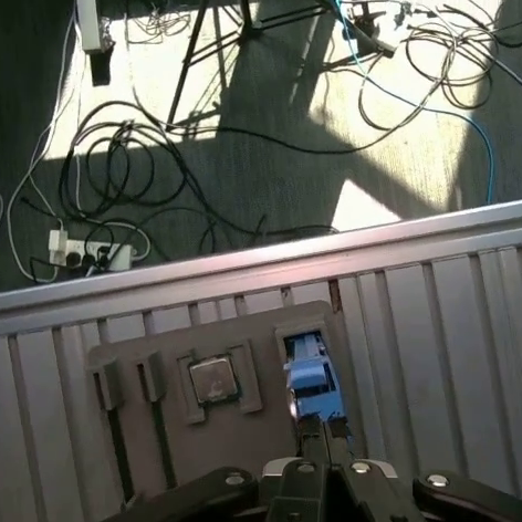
Hooking the grey fixture plate at column 132, row 441 and towing it leftward across the picture would take it which way, toward the centre or away from the centre?
A. toward the centre B. away from the centre
B.
If the picture were mirrored horizontally, on which side of the disk would the processor chip at column 212, row 379 show up, right or left?
A. left B. right
B.
In image pixel coordinates, with x growing rightward, does the processor chip at column 212, row 379 have a larger x value than the disk?
A. no B. yes
A.
At a constant speed, which of the processor chip at column 212, row 379 or the disk would the camera reach later if heading straight for it?
A. the processor chip B. the disk
A.
Would the disk need a longer hook than the processor chip at column 212, row 379 to pull it in to the camera?
A. no B. yes
A.
